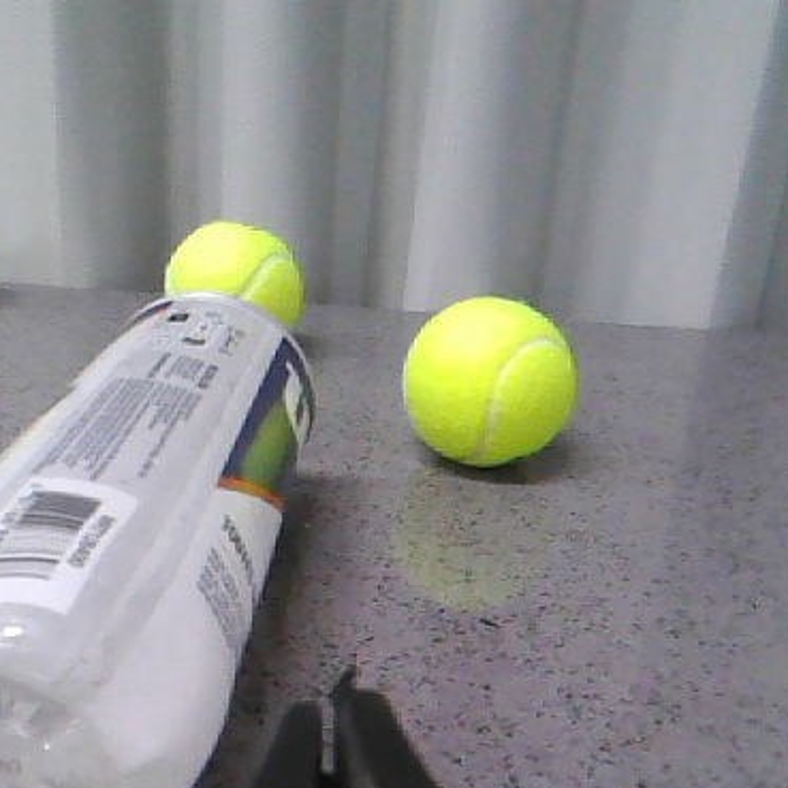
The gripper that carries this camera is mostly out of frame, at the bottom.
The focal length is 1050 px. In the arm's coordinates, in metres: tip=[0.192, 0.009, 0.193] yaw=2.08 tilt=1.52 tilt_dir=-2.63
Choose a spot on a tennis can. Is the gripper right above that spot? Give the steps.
Tennis can: at (77, 599)
Where the gripper would land: below the image
Offset right in the image ≈ -0.044 m
Offset up in the image ≈ 0.066 m
Image right, in the arm's axes = (cos(yaw), sin(yaw)) = (cos(2.08), sin(2.08)) = (-0.487, 0.873)
Image up, in the arm's axes = (-sin(yaw), cos(yaw)) = (-0.873, -0.487)
Move = offset right × image right + offset up × image up = -0.044 × (-0.487, 0.873) + 0.066 × (-0.873, -0.487) = (-0.036, -0.071) m
New position = tip + move = (0.192, 0.009) + (-0.036, -0.071) = (0.156, -0.062) m
Length of the move = √((-0.036)² + (-0.071)²) = 0.080 m
Lined up (within 0.02 m)? 0.080 ≥ 0.02, so no
